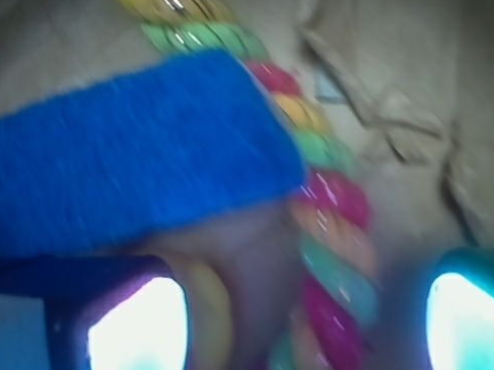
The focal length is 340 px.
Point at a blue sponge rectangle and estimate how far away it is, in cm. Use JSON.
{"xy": [154, 169], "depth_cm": 5.7}
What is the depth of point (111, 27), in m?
0.081
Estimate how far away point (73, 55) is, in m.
0.080
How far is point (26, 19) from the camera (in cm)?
7.6
